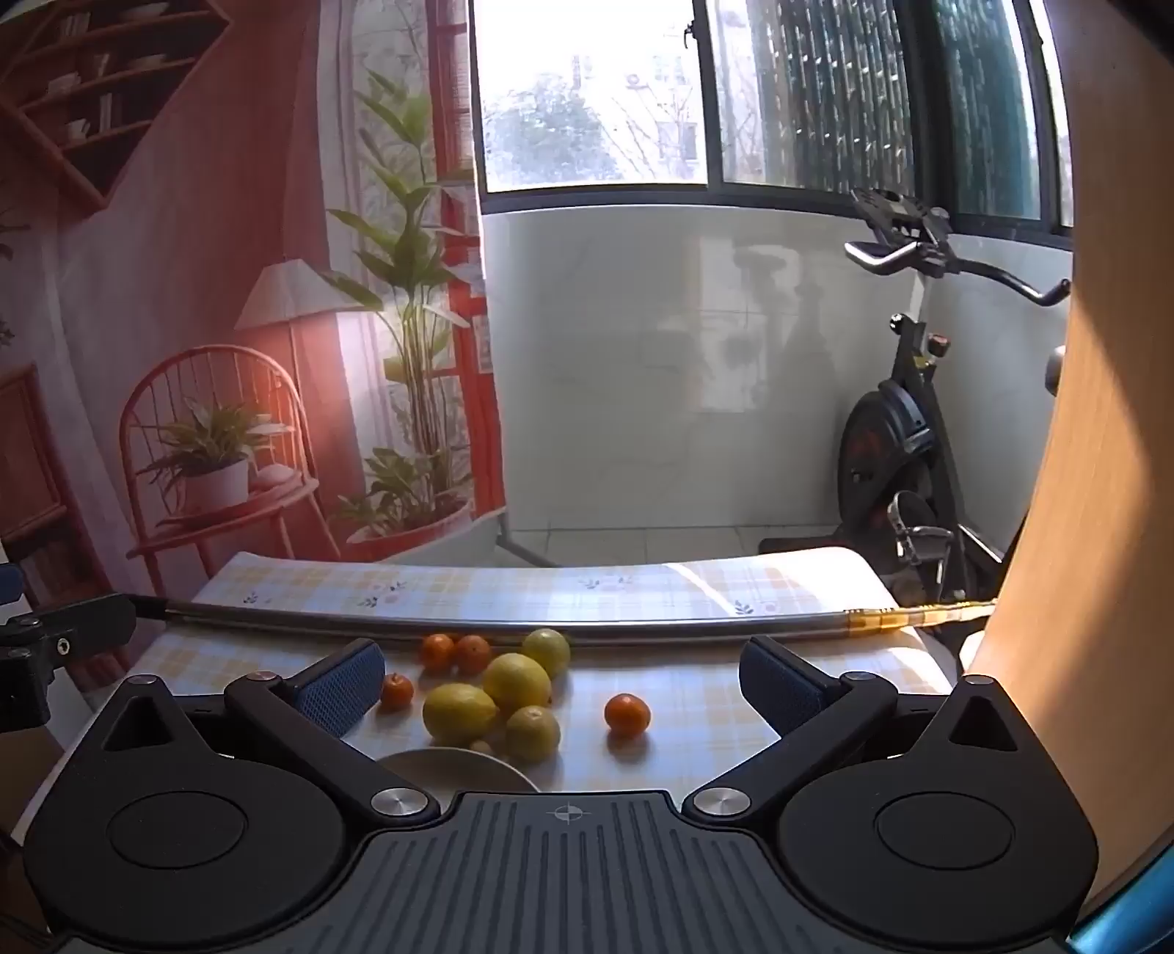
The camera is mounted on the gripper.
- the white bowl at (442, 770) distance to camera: 41.7 cm
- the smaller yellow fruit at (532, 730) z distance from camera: 42.3 cm
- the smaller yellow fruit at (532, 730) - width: 4.5 cm
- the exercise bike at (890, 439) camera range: 114.5 cm
